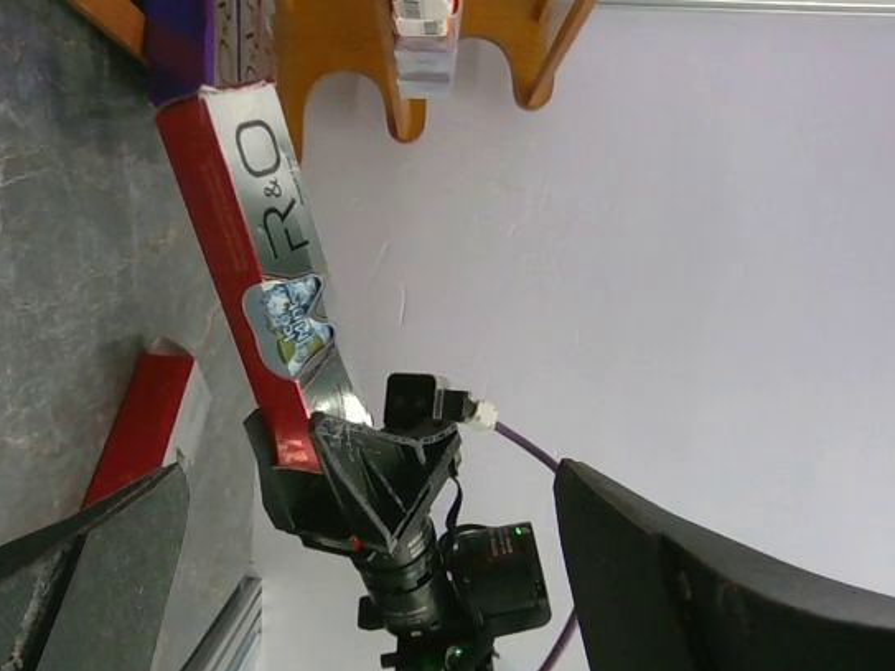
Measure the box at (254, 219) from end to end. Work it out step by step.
Real size ≈ 15.5 cm
Opposite edges: (210, 90), (320, 411)
Size in pixels = √((320 − 210)² + (411 − 90)²) = 339 px
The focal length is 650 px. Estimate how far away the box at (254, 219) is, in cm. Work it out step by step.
Depth = focal length × real size / size in pixels = 650 × 15.5 / 339 = 29.7 cm
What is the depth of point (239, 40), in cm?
39.4
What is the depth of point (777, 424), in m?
0.777
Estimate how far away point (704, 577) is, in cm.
8.2
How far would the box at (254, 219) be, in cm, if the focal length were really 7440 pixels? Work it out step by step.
Depth = focal length × real size / size in pixels = 7440 × 15.5 / 339 = 340.2 cm
